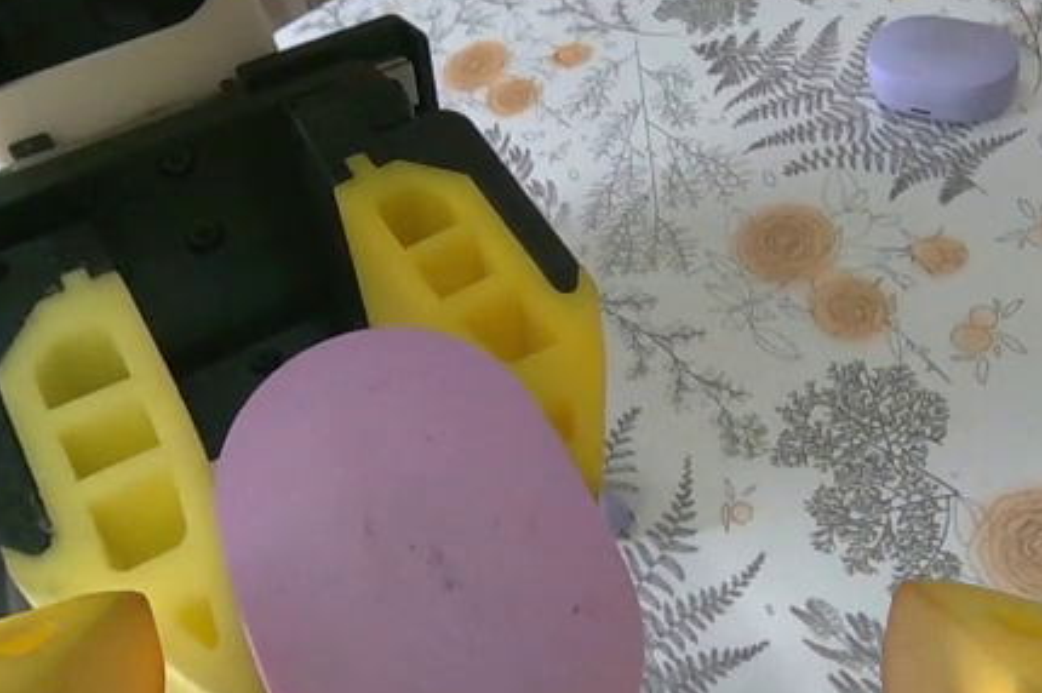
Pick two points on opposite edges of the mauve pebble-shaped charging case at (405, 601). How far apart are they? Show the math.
Actual size ≈ 4.0 cm
Opposite edges: (255, 664), (604, 520)
Size in pixels = sqrt((604 - 255)^2 + (664 - 520)^2) = 378 px
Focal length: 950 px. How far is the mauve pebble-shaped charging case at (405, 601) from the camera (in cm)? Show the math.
Depth = focal length * actual size / size in pixels = 950 * 4.0 / 378 = 10.1 cm
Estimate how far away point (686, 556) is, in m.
0.314
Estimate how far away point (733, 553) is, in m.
0.310
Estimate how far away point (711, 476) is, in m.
0.329
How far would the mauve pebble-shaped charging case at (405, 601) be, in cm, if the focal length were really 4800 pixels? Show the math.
Depth = focal length * actual size / size in pixels = 4800 * 4.0 / 378 = 50.8 cm
